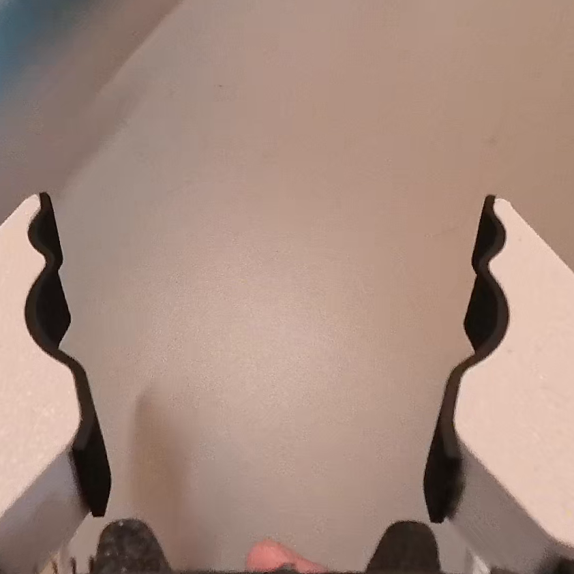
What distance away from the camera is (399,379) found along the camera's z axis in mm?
193

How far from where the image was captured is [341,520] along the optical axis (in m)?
0.175

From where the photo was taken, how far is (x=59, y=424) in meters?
0.073

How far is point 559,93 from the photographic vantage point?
0.245 m

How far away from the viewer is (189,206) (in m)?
0.233

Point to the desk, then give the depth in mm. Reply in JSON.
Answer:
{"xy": [321, 77], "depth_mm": 262}

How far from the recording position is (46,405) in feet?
0.245

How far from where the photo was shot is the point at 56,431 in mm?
72

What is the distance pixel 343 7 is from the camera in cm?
28.5
